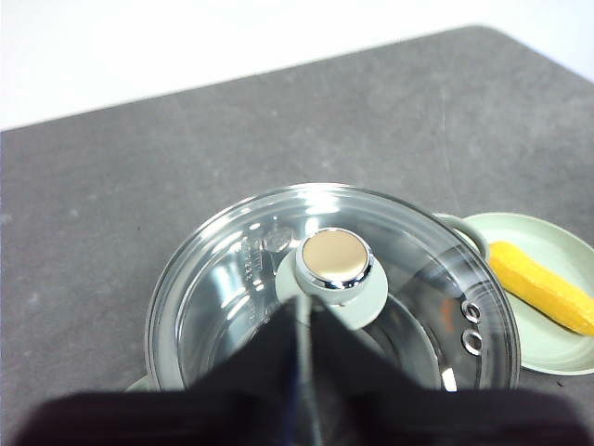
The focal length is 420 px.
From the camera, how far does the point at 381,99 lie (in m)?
0.73

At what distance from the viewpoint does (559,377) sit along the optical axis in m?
0.40

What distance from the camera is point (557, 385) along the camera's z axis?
0.39m

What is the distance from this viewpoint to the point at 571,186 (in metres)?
0.59

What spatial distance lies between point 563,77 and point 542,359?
0.63 metres

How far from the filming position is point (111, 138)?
2.079ft

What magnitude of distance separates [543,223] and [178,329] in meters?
0.44

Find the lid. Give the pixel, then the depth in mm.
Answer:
(334, 280), 231 mm

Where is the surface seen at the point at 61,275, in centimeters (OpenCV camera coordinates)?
(-26.5, 5.7, 46.3)

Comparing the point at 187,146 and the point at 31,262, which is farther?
the point at 187,146

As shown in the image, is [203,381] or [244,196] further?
[244,196]

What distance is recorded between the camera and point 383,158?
621 mm

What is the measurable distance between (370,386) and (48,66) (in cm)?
70.3

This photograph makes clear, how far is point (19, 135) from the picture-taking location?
634mm

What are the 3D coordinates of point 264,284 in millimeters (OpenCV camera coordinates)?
(-34, 53, 361)

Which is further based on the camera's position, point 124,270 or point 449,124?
point 449,124

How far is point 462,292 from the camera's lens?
1.039ft

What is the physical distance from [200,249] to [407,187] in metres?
0.35
